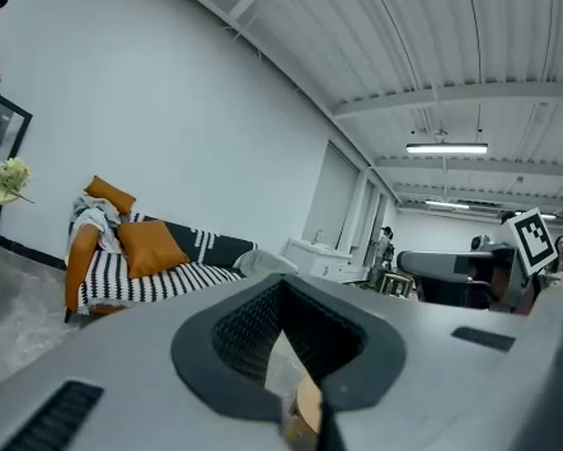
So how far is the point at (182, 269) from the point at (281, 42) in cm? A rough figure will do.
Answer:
around 251 cm
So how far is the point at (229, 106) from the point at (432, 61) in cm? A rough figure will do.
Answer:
around 214 cm
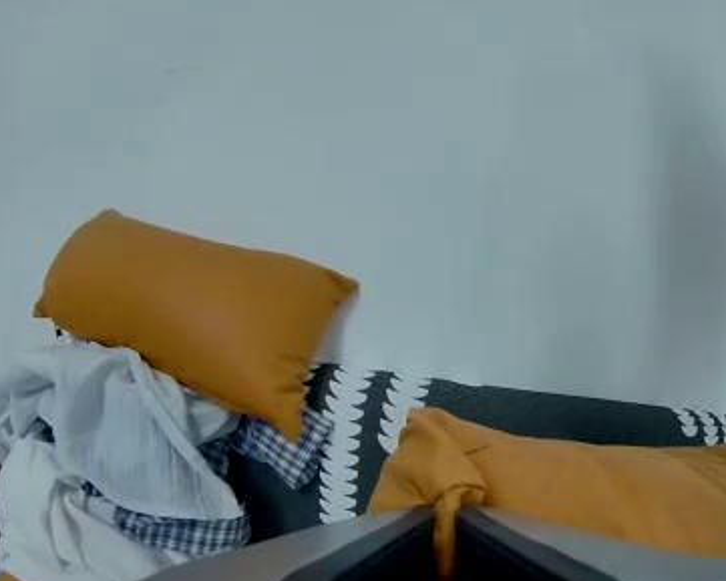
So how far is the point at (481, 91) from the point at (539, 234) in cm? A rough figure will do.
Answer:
around 19 cm
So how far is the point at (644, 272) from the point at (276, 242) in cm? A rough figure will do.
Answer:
around 49 cm
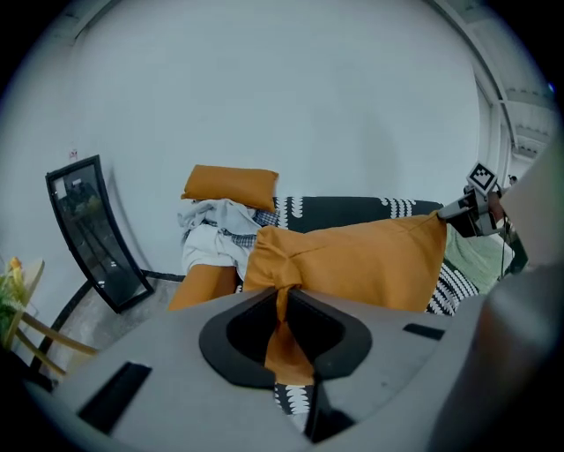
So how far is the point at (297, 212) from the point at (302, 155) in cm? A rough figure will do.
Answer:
around 25 cm
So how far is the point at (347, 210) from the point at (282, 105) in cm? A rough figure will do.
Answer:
around 54 cm
